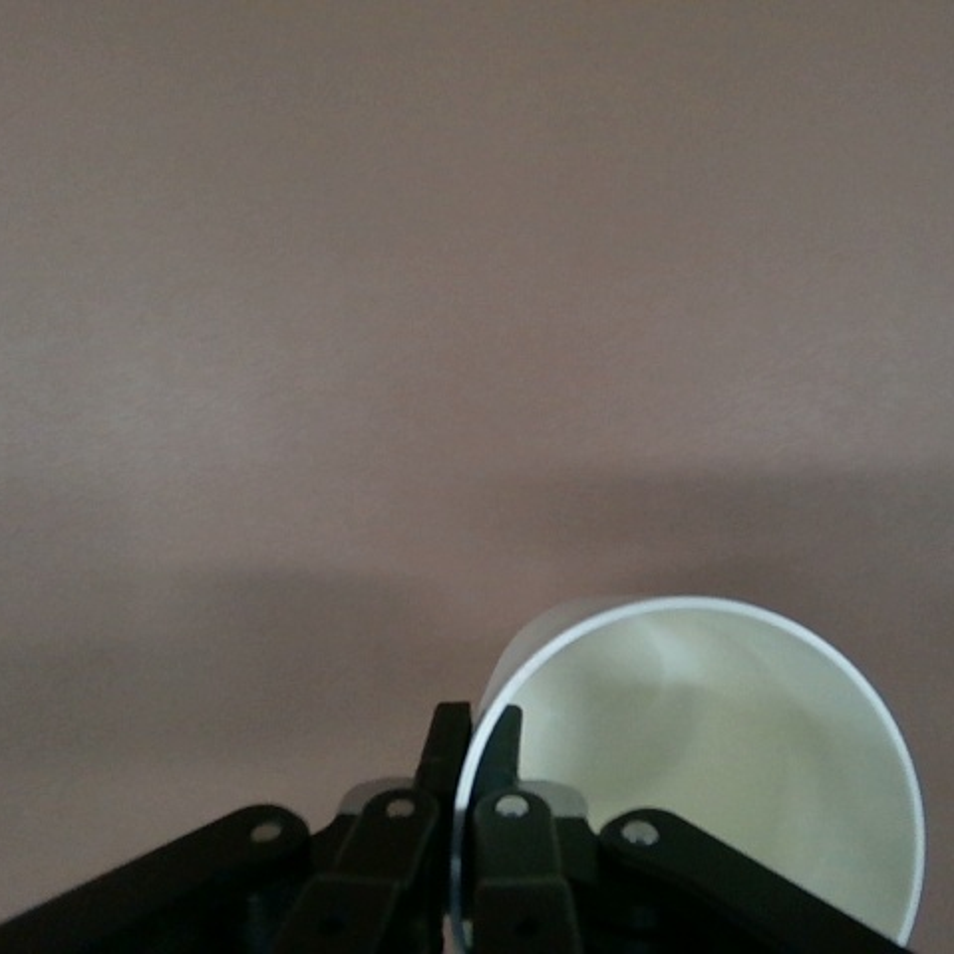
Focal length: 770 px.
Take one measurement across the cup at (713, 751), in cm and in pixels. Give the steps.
Physical size ≈ 8.1 cm
Opposite edges: (482, 705), (918, 792)
Size in the image = √((918 - 482)² + (792 - 705)²) = 445 px
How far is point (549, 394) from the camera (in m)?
0.308
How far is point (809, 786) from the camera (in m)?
0.167
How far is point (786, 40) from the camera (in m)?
0.312
